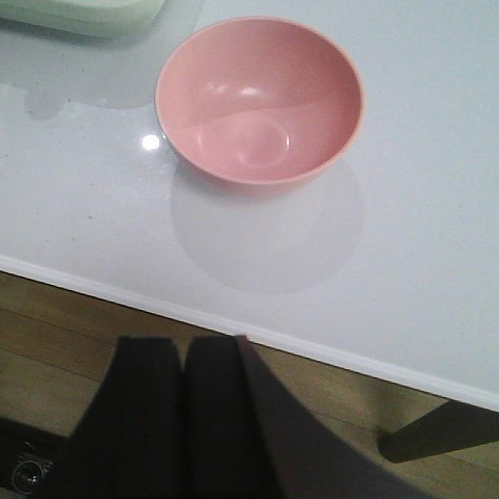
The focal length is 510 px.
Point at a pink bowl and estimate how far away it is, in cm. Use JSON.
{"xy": [258, 96], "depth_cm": 38.7}
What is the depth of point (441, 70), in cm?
40.5
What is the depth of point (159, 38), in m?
0.432
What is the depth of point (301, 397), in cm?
103.6
